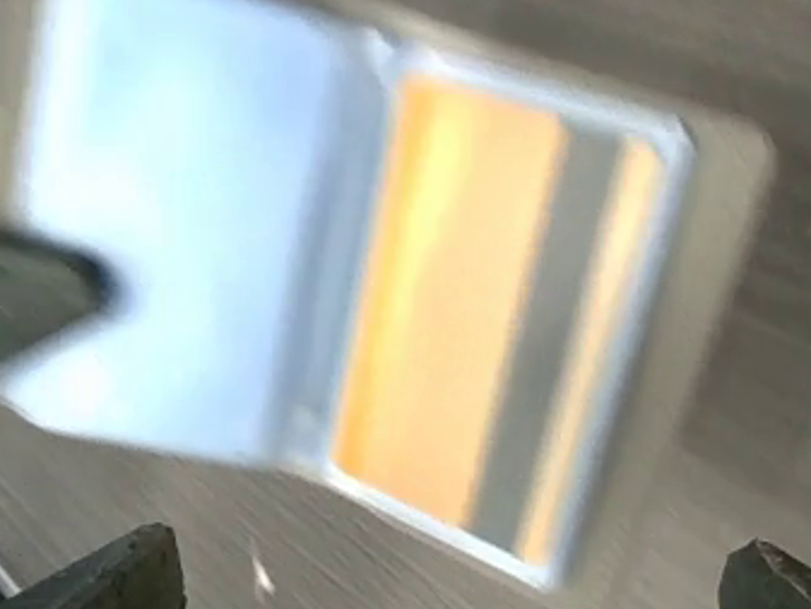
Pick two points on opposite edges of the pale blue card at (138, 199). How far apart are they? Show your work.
Physical size ≈ 6.0 cm
Edges: (17, 175), (312, 234)
Size in pixels = √((312 - 17)² + (234 - 175)²) = 301 px
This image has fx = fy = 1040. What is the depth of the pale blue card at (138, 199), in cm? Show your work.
Distance from the camera = focal length · physical size / size in pixels = 1040 · 6.0 / 301 = 20.7 cm
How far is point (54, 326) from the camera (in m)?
0.214
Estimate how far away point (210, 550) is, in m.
0.409
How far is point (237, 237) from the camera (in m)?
0.214
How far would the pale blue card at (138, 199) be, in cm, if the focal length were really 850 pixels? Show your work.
Distance from the camera = focal length · physical size / size in pixels = 850 · 6.0 / 301 = 16.9 cm
